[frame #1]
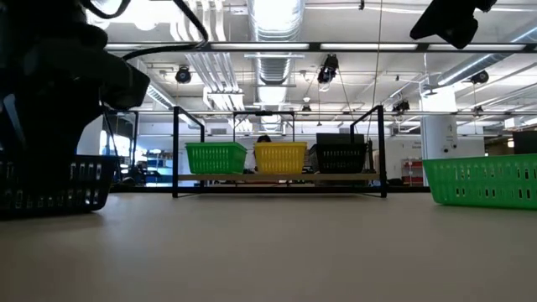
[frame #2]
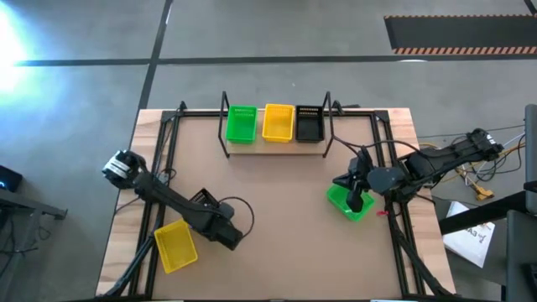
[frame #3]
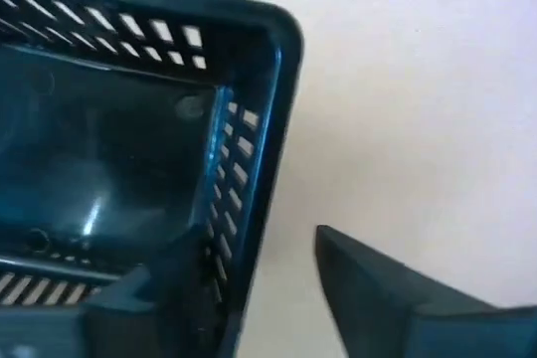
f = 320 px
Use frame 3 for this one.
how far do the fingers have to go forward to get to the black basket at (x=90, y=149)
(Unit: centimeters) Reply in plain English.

3.6 cm ahead.

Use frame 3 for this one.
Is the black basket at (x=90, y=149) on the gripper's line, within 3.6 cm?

no

